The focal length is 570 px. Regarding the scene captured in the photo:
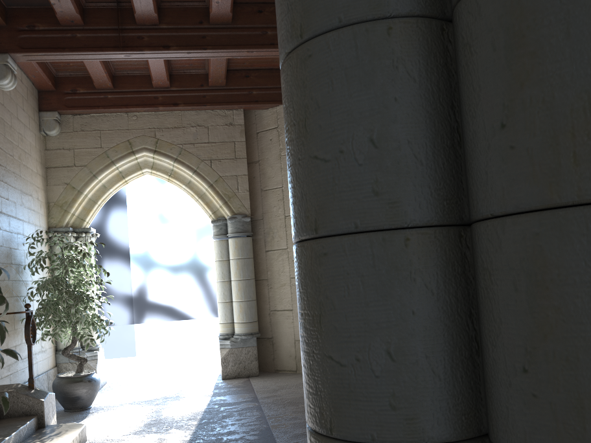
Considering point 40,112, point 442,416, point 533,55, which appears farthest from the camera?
point 40,112

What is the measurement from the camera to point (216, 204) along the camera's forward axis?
20.9 ft

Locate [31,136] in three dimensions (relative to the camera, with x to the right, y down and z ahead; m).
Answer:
(-2.58, -0.83, 5.61)

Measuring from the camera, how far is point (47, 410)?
3960 mm

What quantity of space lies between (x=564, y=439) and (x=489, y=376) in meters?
0.09

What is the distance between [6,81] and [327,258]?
15.2ft

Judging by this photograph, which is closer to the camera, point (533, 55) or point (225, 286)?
point (533, 55)

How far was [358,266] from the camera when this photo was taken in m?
0.63

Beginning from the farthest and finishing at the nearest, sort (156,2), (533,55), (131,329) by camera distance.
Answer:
(131,329) → (156,2) → (533,55)

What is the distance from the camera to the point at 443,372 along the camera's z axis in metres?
0.61

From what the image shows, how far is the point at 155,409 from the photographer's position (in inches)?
187

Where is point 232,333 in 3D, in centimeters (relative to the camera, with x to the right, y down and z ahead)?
(-70, 124, 626)

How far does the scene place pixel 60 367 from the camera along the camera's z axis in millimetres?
5793

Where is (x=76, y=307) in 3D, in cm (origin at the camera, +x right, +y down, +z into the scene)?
(-185, 73, 478)

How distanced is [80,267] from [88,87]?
207 centimetres

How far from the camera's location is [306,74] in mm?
687

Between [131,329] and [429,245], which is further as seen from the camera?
[131,329]

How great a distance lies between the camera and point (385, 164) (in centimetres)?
63

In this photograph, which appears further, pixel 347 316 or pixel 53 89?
pixel 53 89

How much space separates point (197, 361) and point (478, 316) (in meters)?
7.52

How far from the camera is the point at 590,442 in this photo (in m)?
0.49

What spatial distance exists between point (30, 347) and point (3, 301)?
2.54 metres

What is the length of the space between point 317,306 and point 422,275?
130 mm
